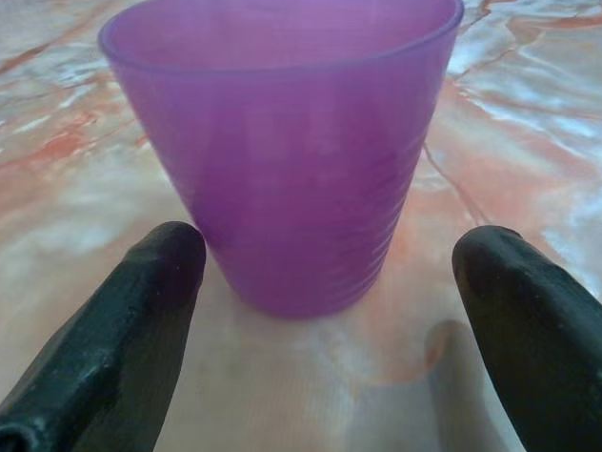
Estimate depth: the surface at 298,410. about 10.1 centimeters
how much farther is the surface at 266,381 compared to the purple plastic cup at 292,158 about 3.8 centimeters
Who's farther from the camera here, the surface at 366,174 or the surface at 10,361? the surface at 10,361
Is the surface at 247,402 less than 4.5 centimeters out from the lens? no
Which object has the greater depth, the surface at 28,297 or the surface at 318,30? the surface at 28,297
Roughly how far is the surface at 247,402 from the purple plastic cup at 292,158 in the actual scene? about 7.0 centimeters
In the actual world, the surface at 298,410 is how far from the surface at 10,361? about 8.9 centimeters
